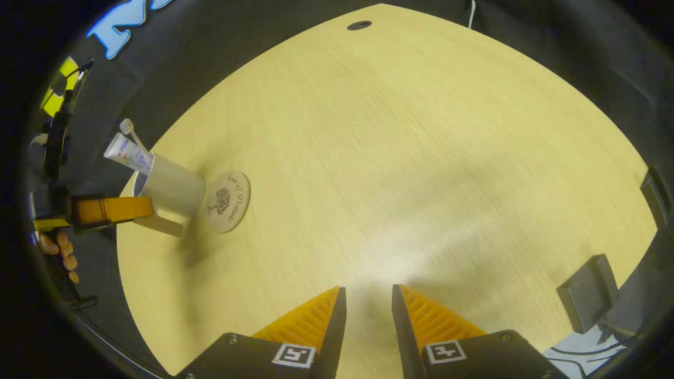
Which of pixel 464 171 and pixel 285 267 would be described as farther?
pixel 285 267

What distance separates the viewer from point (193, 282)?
0.275 m

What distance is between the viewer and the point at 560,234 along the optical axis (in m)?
0.125

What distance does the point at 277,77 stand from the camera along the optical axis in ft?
1.257

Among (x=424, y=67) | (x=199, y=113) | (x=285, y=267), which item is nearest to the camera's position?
(x=285, y=267)

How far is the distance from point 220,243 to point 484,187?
0.321 meters

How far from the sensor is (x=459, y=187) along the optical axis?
185mm

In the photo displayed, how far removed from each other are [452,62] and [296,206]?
30.2 centimetres

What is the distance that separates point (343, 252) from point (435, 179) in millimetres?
116

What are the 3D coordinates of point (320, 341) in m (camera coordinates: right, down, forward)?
(-0.010, 0.077, 0.081)

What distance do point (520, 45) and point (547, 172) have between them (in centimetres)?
36.1

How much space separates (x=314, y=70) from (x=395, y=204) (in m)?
0.301

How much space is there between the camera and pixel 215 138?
0.379 meters

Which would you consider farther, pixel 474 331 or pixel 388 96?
pixel 388 96

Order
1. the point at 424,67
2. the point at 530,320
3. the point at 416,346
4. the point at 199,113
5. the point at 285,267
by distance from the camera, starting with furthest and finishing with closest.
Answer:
the point at 199,113
the point at 424,67
the point at 285,267
the point at 530,320
the point at 416,346

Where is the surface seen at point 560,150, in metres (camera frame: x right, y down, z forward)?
(0.228, -0.048, 0.147)

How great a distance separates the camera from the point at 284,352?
0.066 metres

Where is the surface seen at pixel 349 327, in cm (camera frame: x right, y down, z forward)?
(0.7, 14.5, 17.5)

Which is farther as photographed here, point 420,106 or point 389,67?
point 389,67

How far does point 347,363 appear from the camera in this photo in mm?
159

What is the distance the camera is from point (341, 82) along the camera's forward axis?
0.302 metres

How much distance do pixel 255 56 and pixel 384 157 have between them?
20.81 inches

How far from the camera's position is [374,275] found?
187 mm
